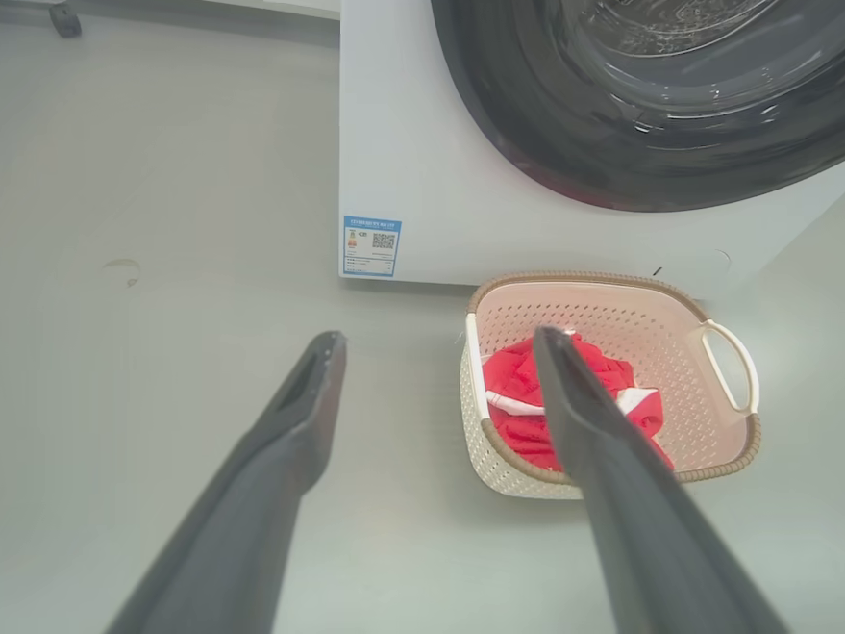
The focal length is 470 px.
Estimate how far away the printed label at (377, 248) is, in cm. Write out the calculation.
True span ≈ 6.4 cm
Edges: (343, 245), (396, 250)
Span in the image = √((396 − 343)² + (250 − 245)²) = 53 px
Distance = focal length × true span / span in the image = 470 × 6.4 / 53 = 56.8 cm
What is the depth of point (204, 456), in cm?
49.6
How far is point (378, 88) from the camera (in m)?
0.411
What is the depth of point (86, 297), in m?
0.574
